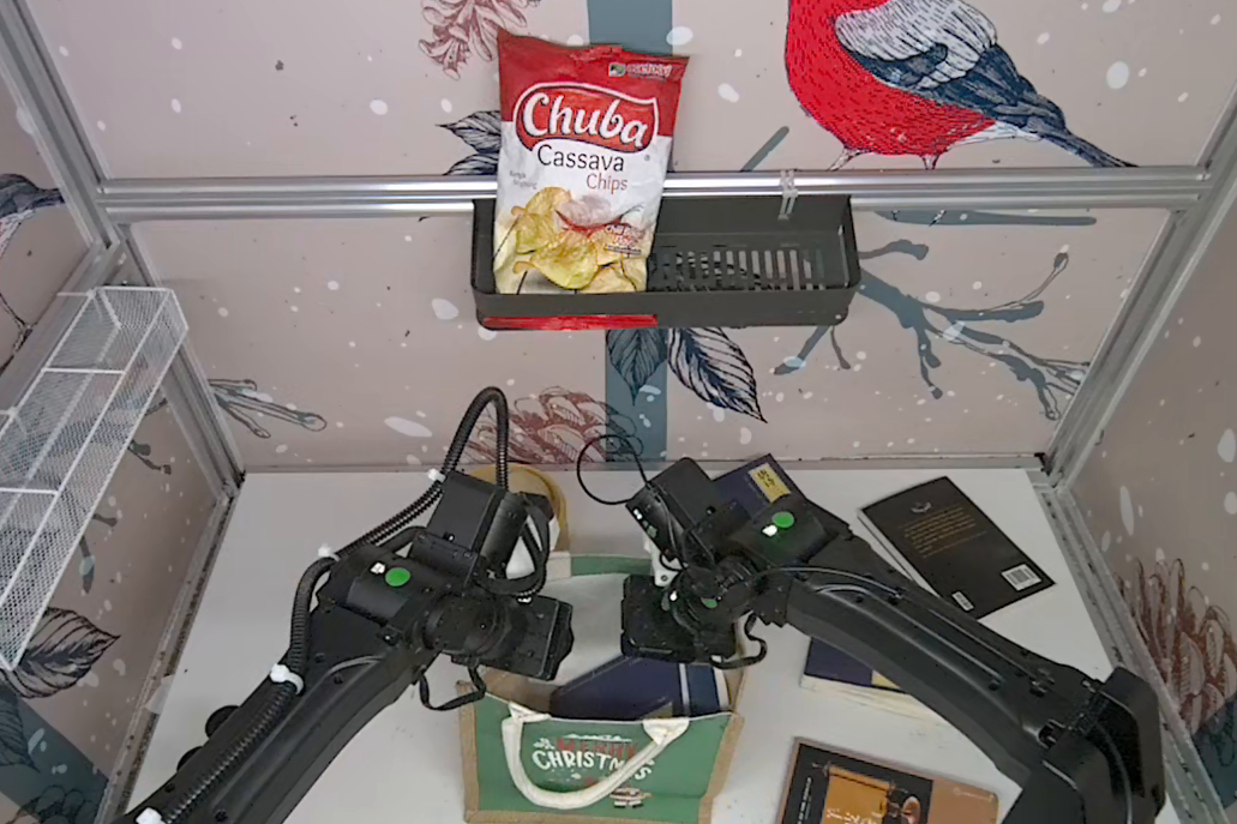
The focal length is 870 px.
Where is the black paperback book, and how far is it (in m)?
(936, 518), 1.150 m
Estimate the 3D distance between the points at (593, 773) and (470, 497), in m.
0.351
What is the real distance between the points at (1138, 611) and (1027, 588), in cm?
16.8
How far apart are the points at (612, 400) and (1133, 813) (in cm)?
83.3
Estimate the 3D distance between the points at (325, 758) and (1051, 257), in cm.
99.8
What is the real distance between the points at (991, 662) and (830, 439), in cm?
78.6
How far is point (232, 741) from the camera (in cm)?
47.0
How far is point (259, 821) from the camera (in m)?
0.530
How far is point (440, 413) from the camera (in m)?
1.226
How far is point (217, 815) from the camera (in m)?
0.444
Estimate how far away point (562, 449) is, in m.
1.260
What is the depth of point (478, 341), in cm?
113.3
